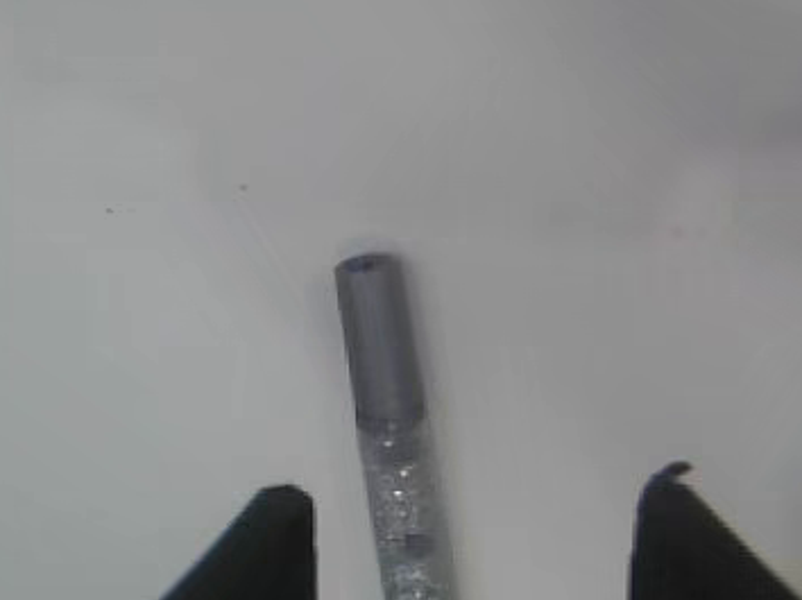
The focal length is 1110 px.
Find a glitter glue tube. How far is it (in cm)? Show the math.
Pixel: (415, 564)
Endpoints: (376, 539), (444, 528)
Apparent size = sqrt((444 - 376)^2 + (539 - 528)^2) = 69 px
True size: about 1.4 cm
Distance = focal length * true size / apparent size = 1110 * 1.4 / 69 = 22.5 cm
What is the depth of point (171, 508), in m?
0.24
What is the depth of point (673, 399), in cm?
21.4
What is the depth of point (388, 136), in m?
0.21
